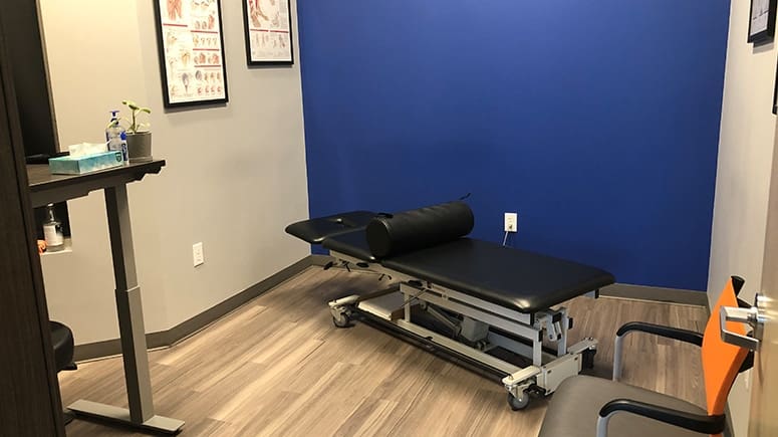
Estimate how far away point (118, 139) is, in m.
2.150
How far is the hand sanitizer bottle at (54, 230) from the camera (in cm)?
281.6
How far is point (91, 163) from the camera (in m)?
1.938
